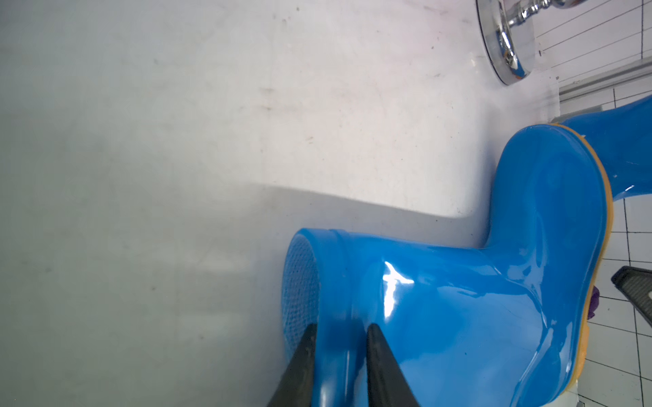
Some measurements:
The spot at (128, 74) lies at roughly 69 mm from the camera.
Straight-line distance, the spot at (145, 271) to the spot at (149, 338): 19 mm.
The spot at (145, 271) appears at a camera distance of 70 mm.
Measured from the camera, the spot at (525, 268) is 187 mm away.
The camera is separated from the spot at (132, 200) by 69 mm.
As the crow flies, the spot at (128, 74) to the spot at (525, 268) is 263 mm.
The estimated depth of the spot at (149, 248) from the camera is 71 mm.
